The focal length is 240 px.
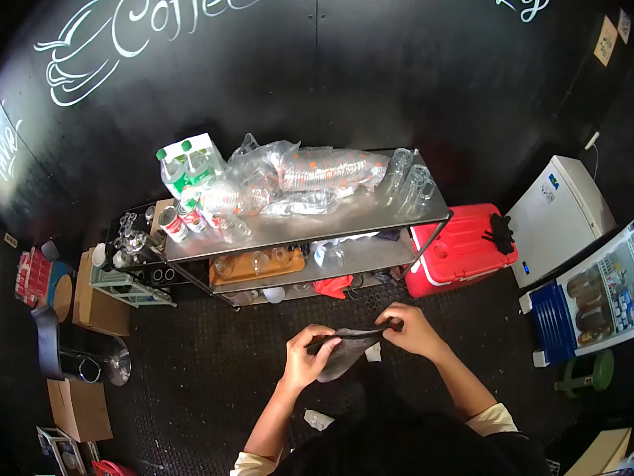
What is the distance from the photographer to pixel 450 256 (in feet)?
3.451

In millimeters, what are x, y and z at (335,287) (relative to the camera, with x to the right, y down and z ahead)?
(90, 238, 1169)

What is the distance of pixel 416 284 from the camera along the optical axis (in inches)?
47.58

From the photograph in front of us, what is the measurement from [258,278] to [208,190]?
22.13 inches

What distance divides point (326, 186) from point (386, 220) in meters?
0.229

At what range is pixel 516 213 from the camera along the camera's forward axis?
1.202 metres

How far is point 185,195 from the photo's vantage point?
2.021ft

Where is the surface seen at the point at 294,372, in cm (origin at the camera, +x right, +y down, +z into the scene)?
(-3.7, 21.0, 34.0)

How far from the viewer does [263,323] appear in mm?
1342

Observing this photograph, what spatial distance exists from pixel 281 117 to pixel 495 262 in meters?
1.200

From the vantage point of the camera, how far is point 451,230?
1.109 metres

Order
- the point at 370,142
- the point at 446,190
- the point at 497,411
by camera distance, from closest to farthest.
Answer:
1. the point at 497,411
2. the point at 370,142
3. the point at 446,190

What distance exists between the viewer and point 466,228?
1125 mm

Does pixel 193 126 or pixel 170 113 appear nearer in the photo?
pixel 170 113

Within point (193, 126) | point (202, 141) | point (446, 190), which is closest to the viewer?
point (202, 141)

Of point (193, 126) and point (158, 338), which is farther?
point (158, 338)

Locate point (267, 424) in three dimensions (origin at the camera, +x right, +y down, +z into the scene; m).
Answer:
(-0.092, 0.320, 0.325)

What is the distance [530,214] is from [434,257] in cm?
84.8

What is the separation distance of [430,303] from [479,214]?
0.609 meters

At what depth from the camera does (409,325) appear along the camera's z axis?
358 mm

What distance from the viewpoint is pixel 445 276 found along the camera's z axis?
1.006m

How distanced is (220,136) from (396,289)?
1208 mm

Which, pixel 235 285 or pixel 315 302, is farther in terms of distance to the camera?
pixel 315 302
